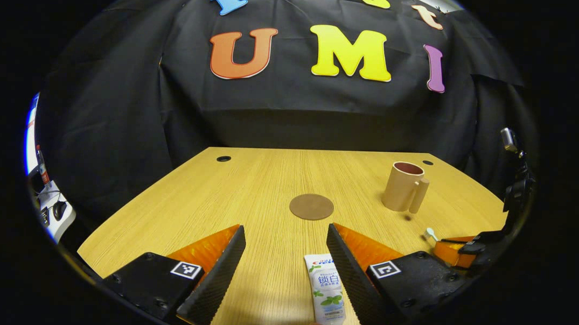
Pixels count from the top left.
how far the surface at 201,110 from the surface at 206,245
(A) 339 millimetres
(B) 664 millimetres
B
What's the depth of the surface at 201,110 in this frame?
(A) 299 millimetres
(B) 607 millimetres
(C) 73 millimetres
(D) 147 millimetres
B
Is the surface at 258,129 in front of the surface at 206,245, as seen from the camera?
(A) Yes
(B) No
B
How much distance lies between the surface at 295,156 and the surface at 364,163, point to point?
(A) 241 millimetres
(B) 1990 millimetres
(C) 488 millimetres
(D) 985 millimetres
A
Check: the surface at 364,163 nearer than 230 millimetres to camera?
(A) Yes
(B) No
B
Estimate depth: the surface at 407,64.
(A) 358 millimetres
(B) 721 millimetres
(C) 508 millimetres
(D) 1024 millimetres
C
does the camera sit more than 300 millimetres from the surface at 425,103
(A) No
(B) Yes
B
